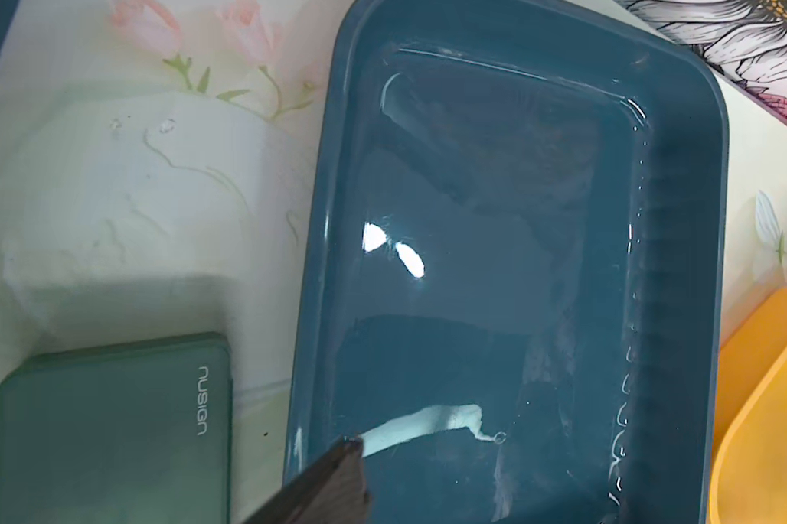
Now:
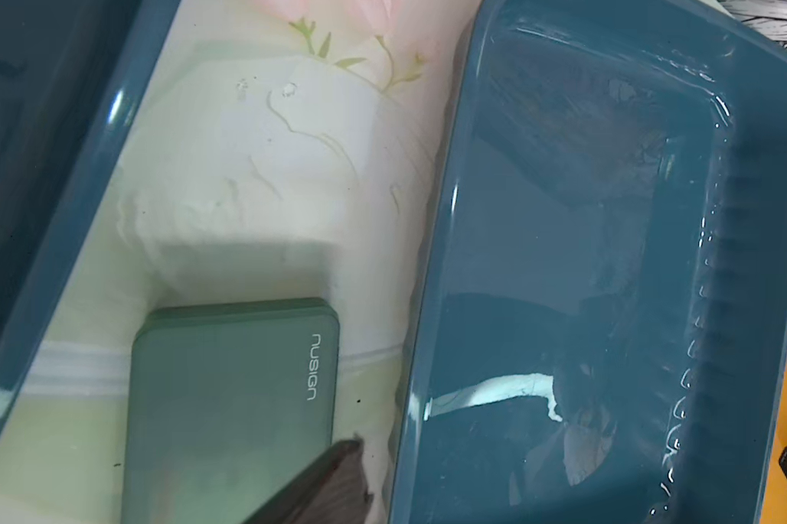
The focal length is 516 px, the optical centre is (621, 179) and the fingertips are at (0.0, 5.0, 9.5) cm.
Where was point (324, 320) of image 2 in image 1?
[212, 353]
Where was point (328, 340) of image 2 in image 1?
[217, 372]
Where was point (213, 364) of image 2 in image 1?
[88, 406]
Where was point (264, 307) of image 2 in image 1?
[146, 344]
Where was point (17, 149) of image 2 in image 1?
out of view
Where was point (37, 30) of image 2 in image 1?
out of view
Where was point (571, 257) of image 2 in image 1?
[490, 271]
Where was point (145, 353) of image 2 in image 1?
[10, 401]
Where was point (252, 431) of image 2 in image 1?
[140, 473]
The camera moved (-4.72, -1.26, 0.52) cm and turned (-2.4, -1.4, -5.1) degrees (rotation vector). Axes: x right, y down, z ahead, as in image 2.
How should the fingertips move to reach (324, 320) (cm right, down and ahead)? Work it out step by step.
Same point in image 1: (212, 353)
Lens distortion: small
Corrected for the turn = (212, 353) rotated by (2.4, 1.4, 5.1) degrees = (224, 291)
Shift in x = 224 - 324 = -100 px
Pixels from centre = 224 - 621 = -397 px
Depth = (focal length * move right - pixels from centre * move ahead) / shift = (516 * (-4.72) - (-397) * 0.52) / (-100) = (-2435.52 - (-206.44)) / (-100) = -2229.08 / (-100) = 22.3 cm
Right of the camera ~ -12.8 cm
Down from the camera ~ 5.7 cm
From the fingertips = (right, down, depth) - fingertips = (-12.8, 5.7, 22.3) - (0.0, 5.0, 9.5) = (-12.8, 0.7, 12.8) cm
Is that point where the fingertips would close? no
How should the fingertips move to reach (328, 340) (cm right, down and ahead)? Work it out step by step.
Same point in image 1: (217, 372)
Lens distortion: small
Corrected for the turn = (217, 372) rotated by (2.4, 1.4, 5.1) degrees = (228, 310)
Shift in x = 228 - 328 = -100 px
Pixels from centre = 228 - 621 = -393 px
Depth = (focal length * move right - pixels from centre * move ahead) / shift = (516 * (-4.72) - (-393) * 0.52) / (-100) = (-2435.52 - (-204.36)) / (-100) = -2231.16 / (-100) = 22.3 cm
Right of the camera ~ -12.6 cm
Down from the camera ~ 6.5 cm
From the fingertips = (right, down, depth) - fingertips = (-12.6, 6.5, 22.3) - (0.0, 5.0, 9.5) = (-12.6, 1.5, 12.8) cm
Is that point where the fingertips would close? no
